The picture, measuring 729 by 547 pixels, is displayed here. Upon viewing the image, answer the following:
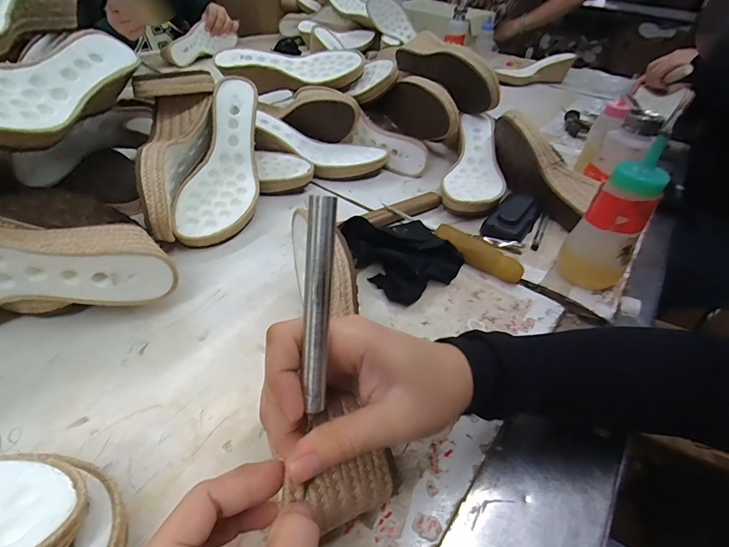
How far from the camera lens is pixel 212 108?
46.7cm

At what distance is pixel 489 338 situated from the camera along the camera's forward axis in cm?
24.6

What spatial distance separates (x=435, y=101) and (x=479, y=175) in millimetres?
125

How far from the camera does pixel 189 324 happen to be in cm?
33.0

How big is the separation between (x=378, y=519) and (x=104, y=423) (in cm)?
19.5

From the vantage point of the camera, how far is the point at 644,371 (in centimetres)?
26.8

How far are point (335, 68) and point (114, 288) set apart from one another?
49.4cm

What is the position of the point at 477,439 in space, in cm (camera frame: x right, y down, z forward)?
(8.1, 11.9, 26.9)

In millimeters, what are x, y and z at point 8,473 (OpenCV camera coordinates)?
(-182, 102, 192)

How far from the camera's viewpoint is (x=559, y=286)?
0.407 metres

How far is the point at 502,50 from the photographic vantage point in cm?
139.3

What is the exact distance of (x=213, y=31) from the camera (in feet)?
3.258

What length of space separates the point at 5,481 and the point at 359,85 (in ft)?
2.071

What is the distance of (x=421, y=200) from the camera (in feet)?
1.638

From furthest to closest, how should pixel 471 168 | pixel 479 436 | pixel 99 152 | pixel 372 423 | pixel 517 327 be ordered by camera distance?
pixel 471 168 → pixel 99 152 → pixel 517 327 → pixel 479 436 → pixel 372 423

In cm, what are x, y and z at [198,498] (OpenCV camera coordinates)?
(-7.3, 9.9, 16.7)

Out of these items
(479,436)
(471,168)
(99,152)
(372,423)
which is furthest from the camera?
(471,168)

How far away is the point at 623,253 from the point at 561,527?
0.256m

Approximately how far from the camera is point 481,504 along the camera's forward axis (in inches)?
10.03

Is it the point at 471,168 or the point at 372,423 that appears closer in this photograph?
the point at 372,423

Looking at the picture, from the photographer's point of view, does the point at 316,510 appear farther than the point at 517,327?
No

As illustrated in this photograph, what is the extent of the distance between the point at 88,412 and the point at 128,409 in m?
0.027

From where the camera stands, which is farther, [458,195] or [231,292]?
[458,195]
